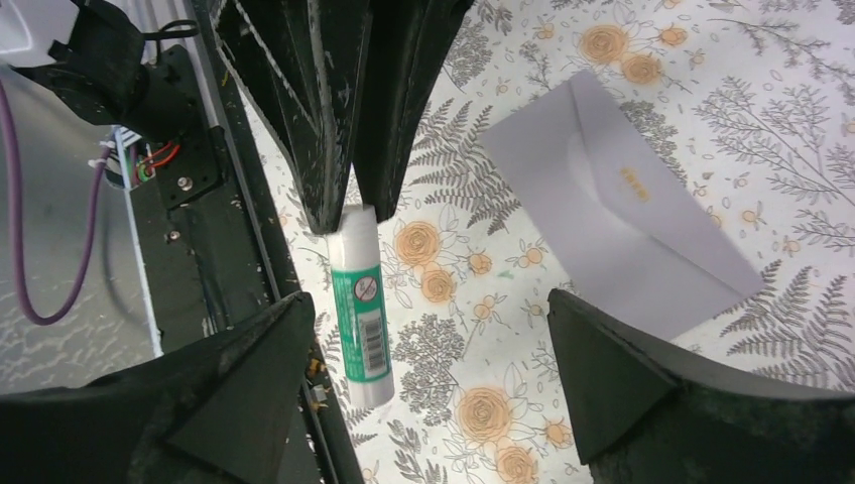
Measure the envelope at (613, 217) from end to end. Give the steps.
Actual size ≈ 21.9 cm
Endpoints: (523, 108), (701, 322)
Size in the image = √((701 - 523)² + (322 - 108)²) = 278 px
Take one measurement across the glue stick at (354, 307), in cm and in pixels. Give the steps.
Actual size ≈ 1.8 cm
Endpoints: (337, 309), (384, 304)
Size in the image = √((384 - 337)² + (309 - 304)²) = 47 px
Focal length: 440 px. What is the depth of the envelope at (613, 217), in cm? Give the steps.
Depth = focal length × actual size / size in the image = 440 × 21.9 / 278 = 34.7 cm
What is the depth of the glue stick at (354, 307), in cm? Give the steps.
Depth = focal length × actual size / size in the image = 440 × 1.8 / 47 = 16.9 cm
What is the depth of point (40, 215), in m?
0.501
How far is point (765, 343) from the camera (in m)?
0.294
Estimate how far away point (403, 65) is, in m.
0.136
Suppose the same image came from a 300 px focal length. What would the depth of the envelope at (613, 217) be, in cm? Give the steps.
Depth = focal length × actual size / size in the image = 300 × 21.9 / 278 = 23.6 cm
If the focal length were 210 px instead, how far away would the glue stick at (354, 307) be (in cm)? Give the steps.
Depth = focal length × actual size / size in the image = 210 × 1.8 / 47 = 8.0 cm
